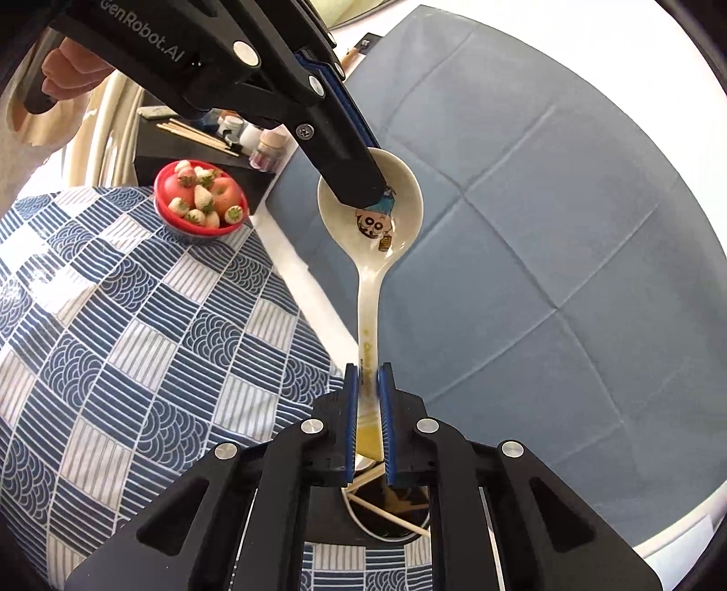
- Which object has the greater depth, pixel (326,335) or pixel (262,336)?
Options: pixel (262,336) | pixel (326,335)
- pixel (326,335)
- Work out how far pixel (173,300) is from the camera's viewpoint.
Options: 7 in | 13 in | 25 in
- 13 in
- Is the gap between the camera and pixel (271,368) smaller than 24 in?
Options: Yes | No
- Yes
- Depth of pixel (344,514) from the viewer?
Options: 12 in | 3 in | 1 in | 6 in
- 6 in
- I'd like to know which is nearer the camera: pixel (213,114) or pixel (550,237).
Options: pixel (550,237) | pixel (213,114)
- pixel (550,237)
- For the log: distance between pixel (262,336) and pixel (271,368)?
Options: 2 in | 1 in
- 2 in
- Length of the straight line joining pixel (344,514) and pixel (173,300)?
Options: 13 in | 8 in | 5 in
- 13 in
